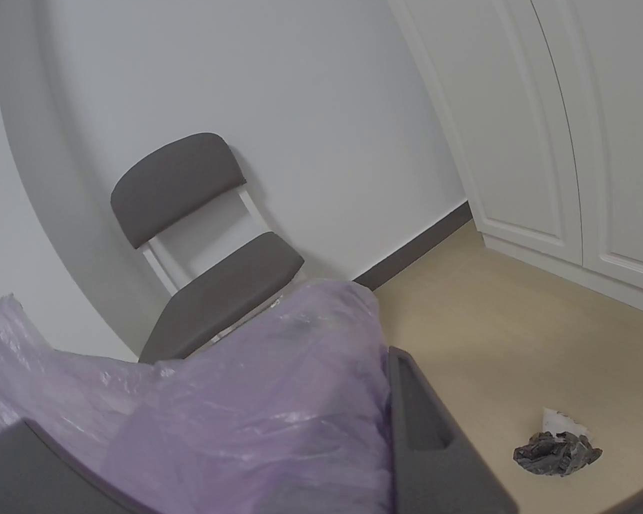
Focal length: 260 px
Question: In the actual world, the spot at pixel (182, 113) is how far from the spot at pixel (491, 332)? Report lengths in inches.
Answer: ~42.3 in.

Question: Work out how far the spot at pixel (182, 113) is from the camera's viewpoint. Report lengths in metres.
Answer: ~0.681 m.

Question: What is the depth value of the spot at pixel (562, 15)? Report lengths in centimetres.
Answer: ~17.4 cm.

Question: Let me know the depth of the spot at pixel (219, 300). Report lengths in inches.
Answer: ~19.5 in.

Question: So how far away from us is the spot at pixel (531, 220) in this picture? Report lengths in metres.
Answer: ~0.529 m.

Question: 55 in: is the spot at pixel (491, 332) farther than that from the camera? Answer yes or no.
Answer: No.

